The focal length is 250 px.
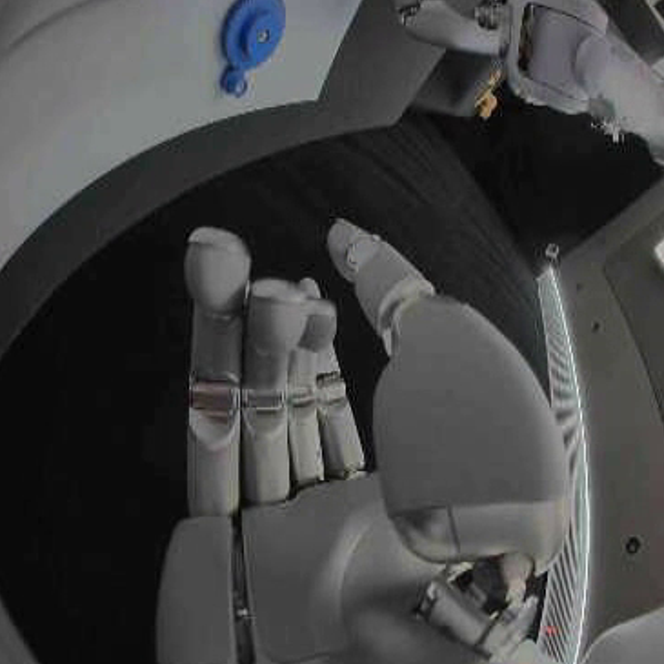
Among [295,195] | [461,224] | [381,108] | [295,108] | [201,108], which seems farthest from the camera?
[461,224]

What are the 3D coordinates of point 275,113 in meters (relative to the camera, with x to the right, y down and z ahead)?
(-0.078, -0.220, 0.264)

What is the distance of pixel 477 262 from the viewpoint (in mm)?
1419

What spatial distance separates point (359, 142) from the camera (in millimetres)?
1172

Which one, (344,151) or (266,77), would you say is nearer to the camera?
(266,77)

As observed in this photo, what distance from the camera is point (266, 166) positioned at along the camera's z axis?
2.785 ft

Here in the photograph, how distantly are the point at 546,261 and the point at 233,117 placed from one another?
3.241 metres

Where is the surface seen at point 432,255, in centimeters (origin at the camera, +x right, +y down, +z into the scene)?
(50.9, -31.8, 117.0)

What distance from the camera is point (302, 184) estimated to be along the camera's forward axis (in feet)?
2.975

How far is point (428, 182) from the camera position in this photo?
140.2 cm

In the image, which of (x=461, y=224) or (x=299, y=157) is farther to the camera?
(x=461, y=224)

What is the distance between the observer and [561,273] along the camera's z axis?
6.314 ft

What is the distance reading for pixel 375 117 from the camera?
500 millimetres

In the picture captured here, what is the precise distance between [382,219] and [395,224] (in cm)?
7.4

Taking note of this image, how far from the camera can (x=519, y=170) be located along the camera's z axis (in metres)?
1.816

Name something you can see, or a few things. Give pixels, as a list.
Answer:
- gear [250,28]

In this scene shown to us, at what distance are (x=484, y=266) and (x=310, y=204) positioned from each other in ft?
4.148

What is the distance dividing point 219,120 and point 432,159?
1800mm
